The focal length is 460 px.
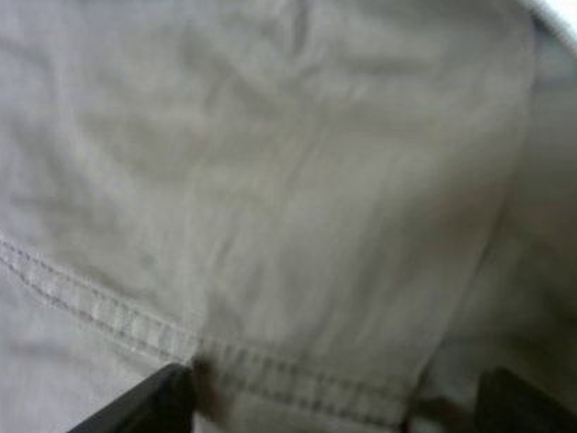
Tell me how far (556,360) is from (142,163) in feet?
0.35

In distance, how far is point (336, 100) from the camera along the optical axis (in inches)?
4.27

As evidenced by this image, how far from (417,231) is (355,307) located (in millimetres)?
21

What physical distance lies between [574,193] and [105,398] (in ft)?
0.37

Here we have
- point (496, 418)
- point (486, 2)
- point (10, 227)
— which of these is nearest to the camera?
point (496, 418)

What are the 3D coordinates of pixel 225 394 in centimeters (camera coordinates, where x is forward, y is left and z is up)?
(9.8, 1.3, -3.8)

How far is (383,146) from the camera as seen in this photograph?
0.325ft

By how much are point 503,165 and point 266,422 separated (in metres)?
0.07

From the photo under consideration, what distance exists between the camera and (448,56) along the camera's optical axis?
0.328 feet

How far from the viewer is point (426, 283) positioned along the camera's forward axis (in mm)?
93

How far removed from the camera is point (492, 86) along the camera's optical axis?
9.6 cm

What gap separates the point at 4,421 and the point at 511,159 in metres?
0.14

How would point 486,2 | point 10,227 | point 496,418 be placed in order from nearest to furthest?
point 496,418
point 486,2
point 10,227

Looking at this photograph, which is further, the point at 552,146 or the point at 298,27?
the point at 298,27

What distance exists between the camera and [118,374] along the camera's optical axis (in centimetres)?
10.7

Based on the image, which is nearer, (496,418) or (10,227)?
(496,418)

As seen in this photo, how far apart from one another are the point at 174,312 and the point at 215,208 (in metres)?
0.03

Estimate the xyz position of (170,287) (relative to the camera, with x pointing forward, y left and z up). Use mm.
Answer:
(106, 26, -16)

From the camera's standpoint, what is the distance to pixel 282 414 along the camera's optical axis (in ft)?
0.31

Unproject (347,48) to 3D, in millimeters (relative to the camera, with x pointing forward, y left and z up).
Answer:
(109, -14, 40)

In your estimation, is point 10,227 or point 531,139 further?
point 10,227

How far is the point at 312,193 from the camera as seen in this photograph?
100mm

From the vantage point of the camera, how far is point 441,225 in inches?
3.67
